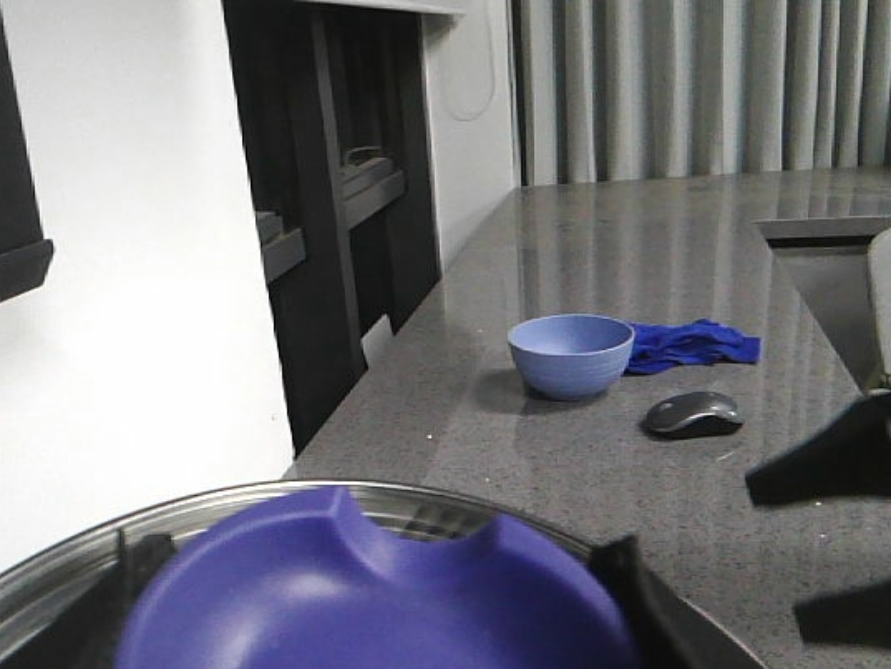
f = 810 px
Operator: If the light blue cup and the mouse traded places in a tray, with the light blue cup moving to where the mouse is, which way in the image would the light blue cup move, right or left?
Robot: right
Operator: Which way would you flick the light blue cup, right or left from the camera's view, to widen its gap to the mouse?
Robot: left
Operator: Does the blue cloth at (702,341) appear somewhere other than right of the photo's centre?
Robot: no
